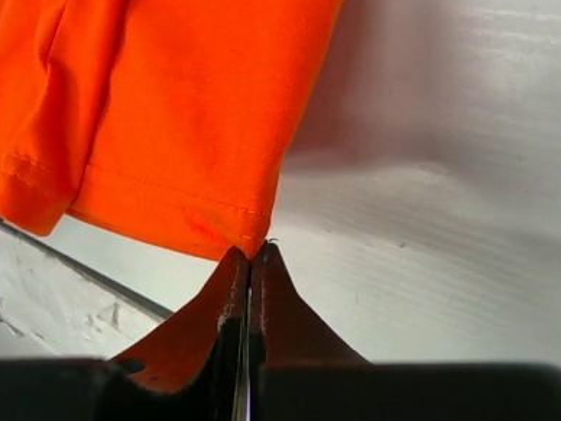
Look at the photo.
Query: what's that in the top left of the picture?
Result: It's a piece of orange fabric, possibly a garment.
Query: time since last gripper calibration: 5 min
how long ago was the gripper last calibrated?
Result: 5 min ago
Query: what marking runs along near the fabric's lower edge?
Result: a line of stitching
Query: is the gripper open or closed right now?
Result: The gripper is closed, with its finger tips together.
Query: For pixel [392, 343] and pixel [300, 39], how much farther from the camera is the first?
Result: 5.4 cm.
